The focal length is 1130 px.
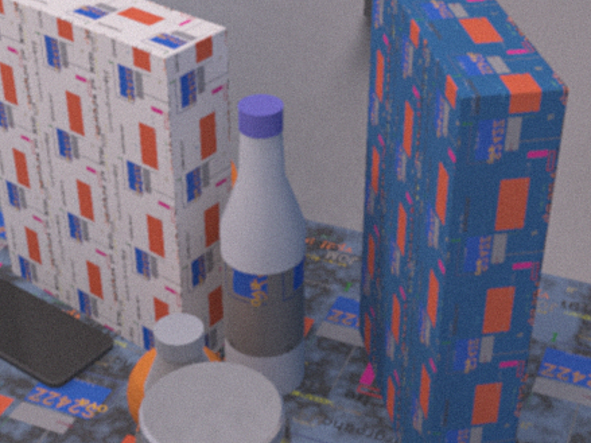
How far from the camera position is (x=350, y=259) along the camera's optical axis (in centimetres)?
99.3

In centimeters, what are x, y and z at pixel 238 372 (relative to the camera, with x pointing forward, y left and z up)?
(64.3, 3.2, -8.5)

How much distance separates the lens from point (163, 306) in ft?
2.774

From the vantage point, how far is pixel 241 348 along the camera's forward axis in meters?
0.824

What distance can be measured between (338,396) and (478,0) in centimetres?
32.0

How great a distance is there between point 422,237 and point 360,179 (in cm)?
207.8

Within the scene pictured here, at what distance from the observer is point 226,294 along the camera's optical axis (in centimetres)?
81.0

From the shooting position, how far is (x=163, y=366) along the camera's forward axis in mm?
681

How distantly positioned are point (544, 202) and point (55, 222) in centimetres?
42.1

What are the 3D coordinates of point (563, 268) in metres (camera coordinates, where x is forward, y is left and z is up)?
(2.459, -0.577, -0.101)

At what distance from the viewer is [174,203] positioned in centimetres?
78.0

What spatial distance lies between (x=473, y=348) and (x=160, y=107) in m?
0.254

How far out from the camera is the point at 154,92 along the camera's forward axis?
741 millimetres

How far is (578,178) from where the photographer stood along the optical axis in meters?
2.766

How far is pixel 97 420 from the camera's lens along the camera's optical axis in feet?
2.707

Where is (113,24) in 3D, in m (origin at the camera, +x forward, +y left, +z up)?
(0.760, 0.123, 0.133)
